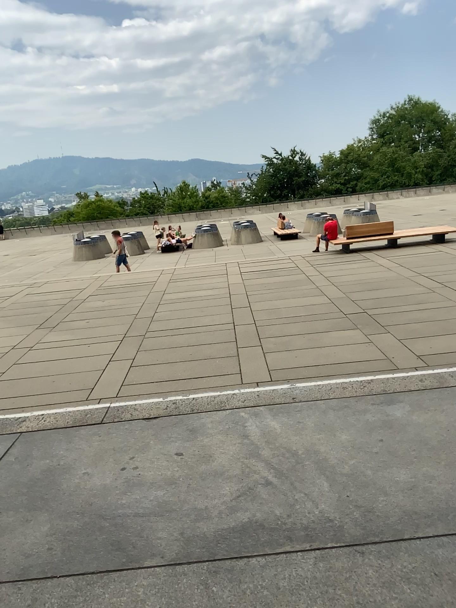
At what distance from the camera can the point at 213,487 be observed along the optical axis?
97.7 inches

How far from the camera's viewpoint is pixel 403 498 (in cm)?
223

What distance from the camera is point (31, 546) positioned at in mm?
2176

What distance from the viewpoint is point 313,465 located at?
2.57m

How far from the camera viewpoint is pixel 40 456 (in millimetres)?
2963

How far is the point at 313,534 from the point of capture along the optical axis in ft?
6.80

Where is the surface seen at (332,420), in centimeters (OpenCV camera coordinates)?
(62, 71, 304)

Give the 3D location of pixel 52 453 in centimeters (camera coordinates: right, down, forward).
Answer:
(-104, 89, 297)

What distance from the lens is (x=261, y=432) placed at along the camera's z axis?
9.80 ft

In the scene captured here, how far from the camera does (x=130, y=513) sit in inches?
92.1

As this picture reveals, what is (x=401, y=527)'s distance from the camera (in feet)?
6.74

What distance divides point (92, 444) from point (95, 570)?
3.62 feet

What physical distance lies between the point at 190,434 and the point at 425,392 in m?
1.59

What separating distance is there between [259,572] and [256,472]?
689 mm

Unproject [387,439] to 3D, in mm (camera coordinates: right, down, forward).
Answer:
(864, 749, 2756)
